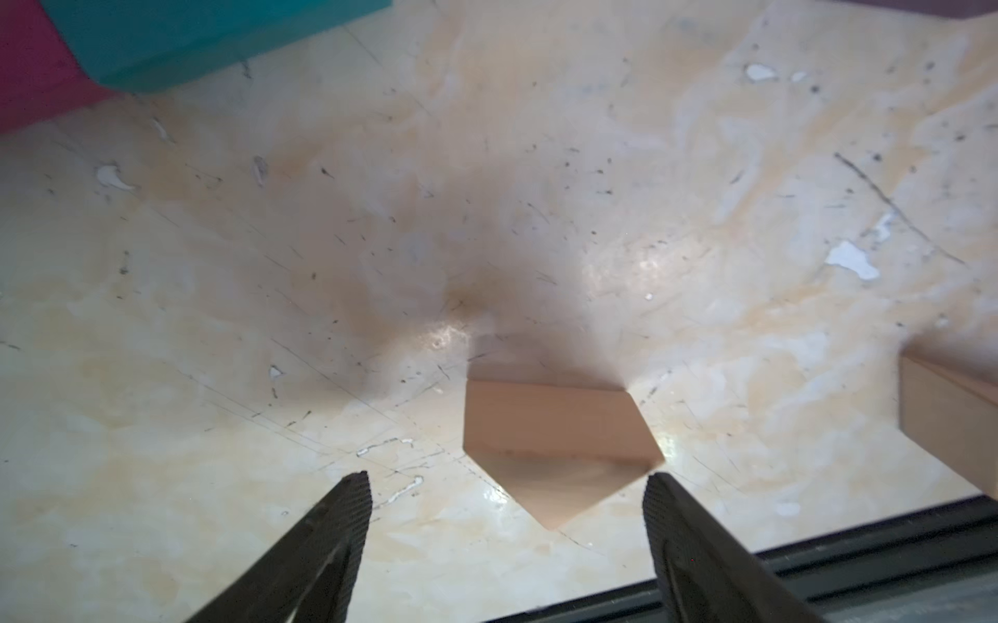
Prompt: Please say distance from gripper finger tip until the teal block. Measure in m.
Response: 0.122 meters

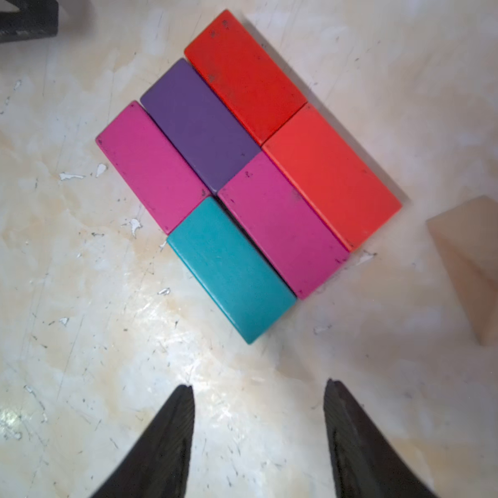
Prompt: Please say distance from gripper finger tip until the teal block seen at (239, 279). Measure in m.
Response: 0.047 meters

